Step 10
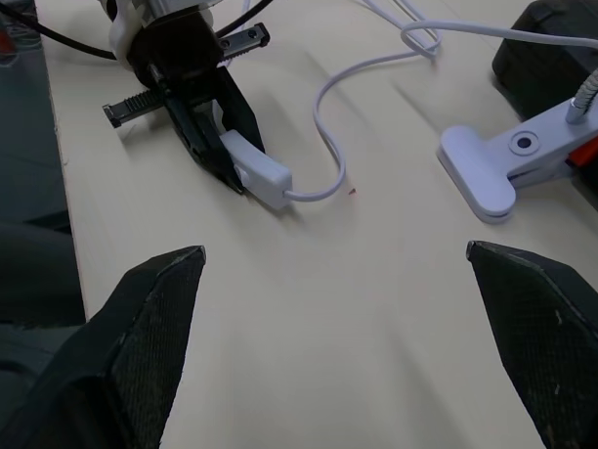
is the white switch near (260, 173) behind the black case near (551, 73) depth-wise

No

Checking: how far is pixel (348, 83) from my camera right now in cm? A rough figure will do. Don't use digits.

Thirty-one centimetres

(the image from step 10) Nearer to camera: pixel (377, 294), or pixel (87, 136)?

Pixel (377, 294)

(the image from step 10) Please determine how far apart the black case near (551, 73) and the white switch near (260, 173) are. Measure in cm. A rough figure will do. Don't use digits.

Twenty-three centimetres

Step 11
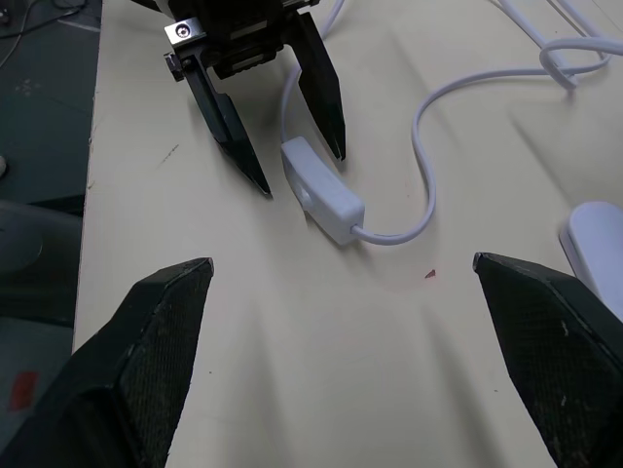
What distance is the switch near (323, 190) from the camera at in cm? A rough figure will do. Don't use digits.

Eighteen centimetres

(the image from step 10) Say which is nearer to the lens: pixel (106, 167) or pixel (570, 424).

Pixel (570, 424)

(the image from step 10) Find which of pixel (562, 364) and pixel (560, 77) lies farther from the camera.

Pixel (560, 77)

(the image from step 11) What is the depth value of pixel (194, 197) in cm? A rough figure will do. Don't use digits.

Twenty centimetres

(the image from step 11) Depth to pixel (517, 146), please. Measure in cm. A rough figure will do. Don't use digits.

Twenty-four centimetres

